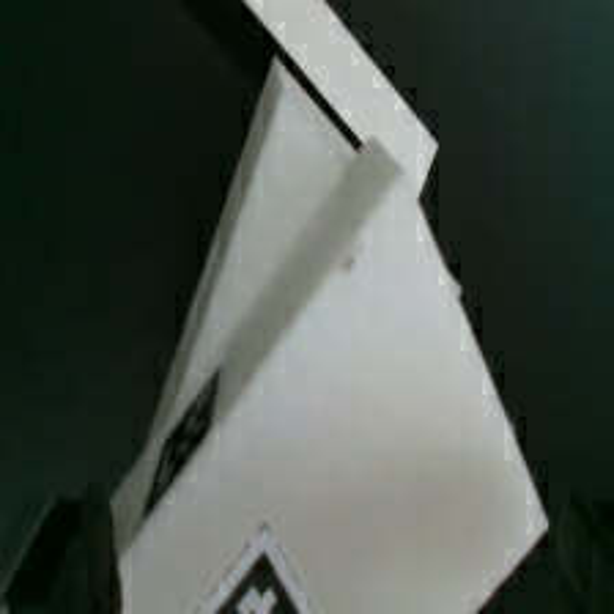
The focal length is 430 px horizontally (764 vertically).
Relative to the camera, the spot at pixel (327,83) sits at a depth of 22 centimetres.
Going straight from the spot at pixel (327,83) to the spot at pixel (102,387) covers 17 centimetres.
The real-world distance between the spot at pixel (415,541) and the spot at pixel (374,519) is approximately 1 centimetre.
The distance of the spot at pixel (121,587) from the spot at pixel (31,407) is about 21 centimetres.
The spot at pixel (31,407) lies at roughly 26 centimetres from the camera.
